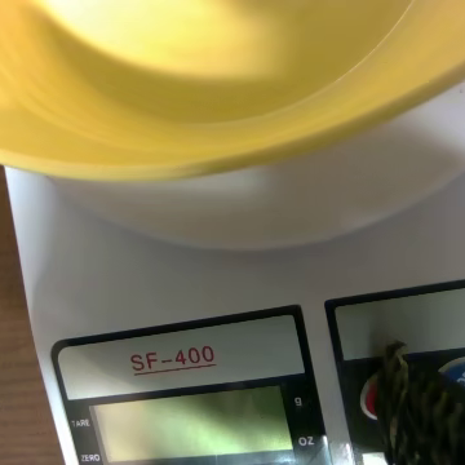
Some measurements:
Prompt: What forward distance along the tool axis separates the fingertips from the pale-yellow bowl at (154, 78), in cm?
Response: 2.4 centimetres from the fingertips.

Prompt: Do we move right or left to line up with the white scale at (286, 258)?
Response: Right, that's it.

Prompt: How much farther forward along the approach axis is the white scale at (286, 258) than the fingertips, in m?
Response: 0.015 metres along the approach axis.

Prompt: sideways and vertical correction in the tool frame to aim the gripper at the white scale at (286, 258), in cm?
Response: You'd move 2.5 centimetres right and 2.3 centimetres up.

